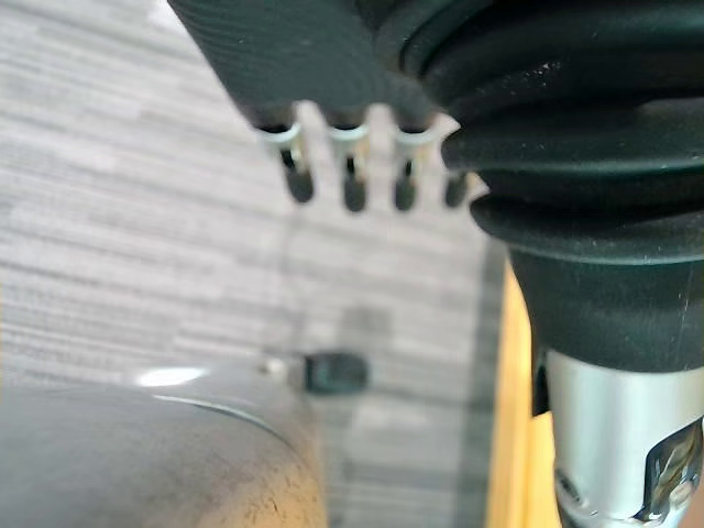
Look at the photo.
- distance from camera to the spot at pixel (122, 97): 569 millimeters
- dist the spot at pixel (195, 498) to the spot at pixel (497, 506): 440 millimeters
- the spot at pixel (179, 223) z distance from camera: 536 millimeters
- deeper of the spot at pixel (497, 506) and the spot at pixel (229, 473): the spot at pixel (497, 506)
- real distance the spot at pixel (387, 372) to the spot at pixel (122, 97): 649 millimeters
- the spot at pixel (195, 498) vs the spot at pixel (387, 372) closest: the spot at pixel (195, 498)
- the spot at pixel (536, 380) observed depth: 76 millimeters
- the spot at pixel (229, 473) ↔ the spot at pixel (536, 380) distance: 108 millimeters
